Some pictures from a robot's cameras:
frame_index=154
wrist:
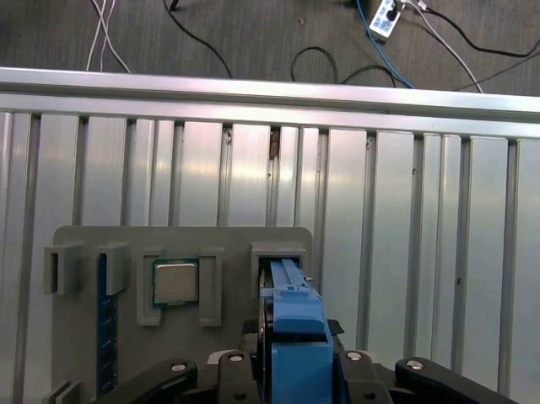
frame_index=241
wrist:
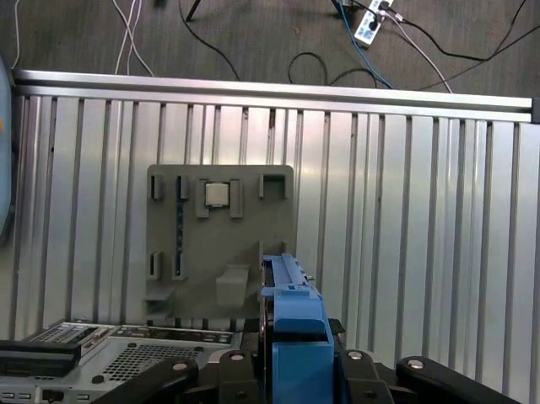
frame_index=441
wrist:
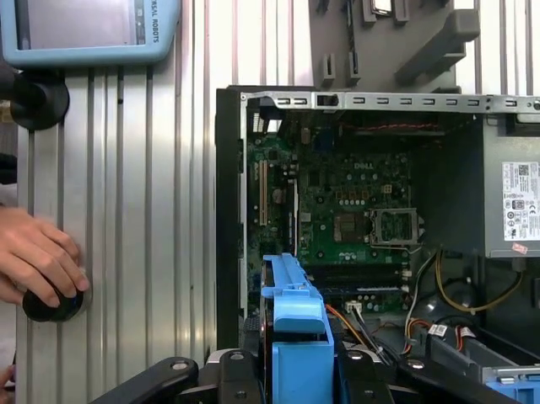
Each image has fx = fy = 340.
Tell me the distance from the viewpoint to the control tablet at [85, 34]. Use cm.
~43.4 cm.
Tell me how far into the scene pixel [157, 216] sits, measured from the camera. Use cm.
~46.3 cm.
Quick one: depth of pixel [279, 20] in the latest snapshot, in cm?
~47.9 cm.
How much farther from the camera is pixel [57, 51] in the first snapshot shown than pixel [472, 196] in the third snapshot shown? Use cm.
79.5 cm.
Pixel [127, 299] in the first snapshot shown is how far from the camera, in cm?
~26.4 cm.
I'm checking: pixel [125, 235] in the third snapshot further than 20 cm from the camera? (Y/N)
Y.
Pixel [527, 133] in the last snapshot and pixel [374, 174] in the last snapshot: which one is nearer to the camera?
Pixel [527, 133] in the last snapshot.
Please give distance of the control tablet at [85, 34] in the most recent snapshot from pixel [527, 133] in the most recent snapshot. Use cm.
~52.9 cm.
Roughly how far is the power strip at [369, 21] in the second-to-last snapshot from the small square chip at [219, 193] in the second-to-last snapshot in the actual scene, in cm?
~121.3 cm.
